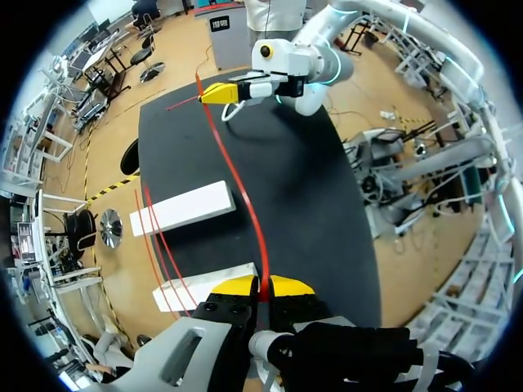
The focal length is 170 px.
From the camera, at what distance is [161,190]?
1.562ft

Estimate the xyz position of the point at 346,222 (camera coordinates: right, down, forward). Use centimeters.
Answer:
(25.6, 6.5, 50.0)

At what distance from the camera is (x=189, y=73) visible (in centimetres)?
139.3

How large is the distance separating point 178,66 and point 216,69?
21.89 inches

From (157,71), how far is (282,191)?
89.19 inches

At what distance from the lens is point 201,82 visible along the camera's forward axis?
52.7 centimetres

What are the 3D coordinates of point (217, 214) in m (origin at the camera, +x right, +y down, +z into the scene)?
(-0.125, 0.032, 0.435)

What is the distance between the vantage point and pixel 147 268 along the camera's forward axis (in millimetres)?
1161

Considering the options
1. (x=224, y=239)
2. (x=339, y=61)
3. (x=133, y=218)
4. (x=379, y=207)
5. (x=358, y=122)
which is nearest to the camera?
(x=339, y=61)

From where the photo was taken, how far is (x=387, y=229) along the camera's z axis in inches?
42.48

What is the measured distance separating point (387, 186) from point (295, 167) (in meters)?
0.993

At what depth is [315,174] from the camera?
1.673 feet

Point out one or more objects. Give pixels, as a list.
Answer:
- tape (255, 219)

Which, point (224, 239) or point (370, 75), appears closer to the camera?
point (224, 239)

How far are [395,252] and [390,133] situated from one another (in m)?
1.106

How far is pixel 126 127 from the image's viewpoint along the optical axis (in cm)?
128.3

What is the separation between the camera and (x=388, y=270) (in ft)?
4.122

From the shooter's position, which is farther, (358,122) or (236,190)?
(358,122)
